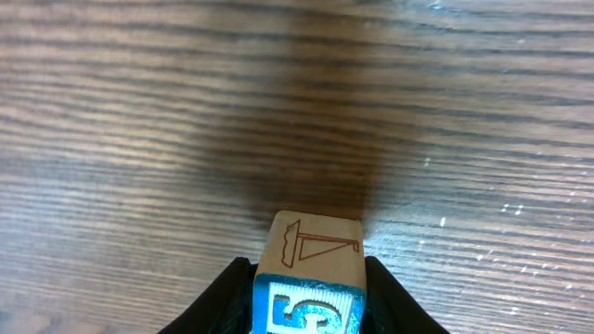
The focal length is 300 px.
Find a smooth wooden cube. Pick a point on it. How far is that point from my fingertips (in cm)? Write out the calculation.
Where the fingertips would meet: pixel (295, 274), depth ≈ 9.5 cm
Smooth wooden cube: pixel (310, 284), depth ≈ 7.8 cm
Forward = object depth - fingertip depth = 7.8 - 9.5 = -1.7 cm
Right of the fingertips ≈ 0.4 cm
Down from the fingertips ≈ -0.3 cm
Straight-line distance = sqrt(forward^2 + right^2 + down^2) = sqrt((-1.7)^2 + 0.4^2 + (-0.3)^2) = 1.8 cm
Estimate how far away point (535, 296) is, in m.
0.106
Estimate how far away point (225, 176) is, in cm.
10.3
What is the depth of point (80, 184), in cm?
11.4
